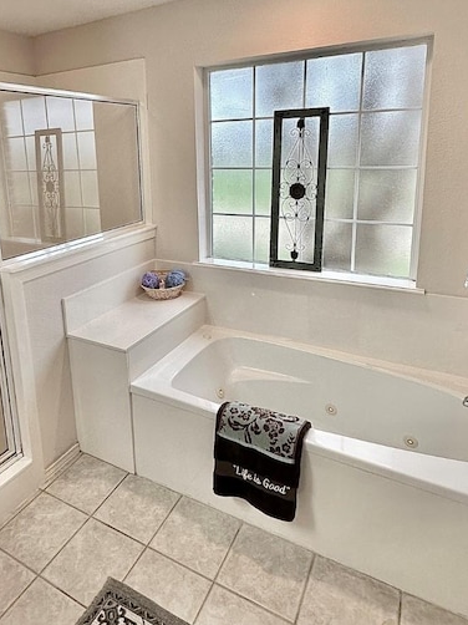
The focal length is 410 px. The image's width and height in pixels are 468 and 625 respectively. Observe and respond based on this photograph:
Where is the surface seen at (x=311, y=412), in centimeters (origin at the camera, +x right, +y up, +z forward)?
(42, -54, 267)

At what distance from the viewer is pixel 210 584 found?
1.84 m

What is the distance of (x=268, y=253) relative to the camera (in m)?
2.66

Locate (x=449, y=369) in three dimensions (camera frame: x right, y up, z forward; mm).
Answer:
(1067, -240, 2392)

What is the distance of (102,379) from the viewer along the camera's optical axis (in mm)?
2196

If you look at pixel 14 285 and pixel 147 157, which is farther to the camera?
pixel 147 157

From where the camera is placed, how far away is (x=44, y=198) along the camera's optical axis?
233 cm

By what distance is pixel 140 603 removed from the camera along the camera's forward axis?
1.74 metres

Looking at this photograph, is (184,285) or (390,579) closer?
(390,579)

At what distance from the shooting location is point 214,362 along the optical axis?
2677 mm

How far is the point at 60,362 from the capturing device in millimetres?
2192

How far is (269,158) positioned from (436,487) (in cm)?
174

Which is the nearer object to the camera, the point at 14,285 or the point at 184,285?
the point at 14,285

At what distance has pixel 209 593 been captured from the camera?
5.95 feet

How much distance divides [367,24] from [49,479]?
110 inches

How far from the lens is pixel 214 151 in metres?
2.54

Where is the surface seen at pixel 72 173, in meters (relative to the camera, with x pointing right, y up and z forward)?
(-1.06, 0.91, 2.47)

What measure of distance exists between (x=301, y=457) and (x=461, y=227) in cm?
130

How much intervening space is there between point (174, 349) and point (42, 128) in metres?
1.55

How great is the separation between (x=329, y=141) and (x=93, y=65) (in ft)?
5.38

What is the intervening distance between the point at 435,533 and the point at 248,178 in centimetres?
186
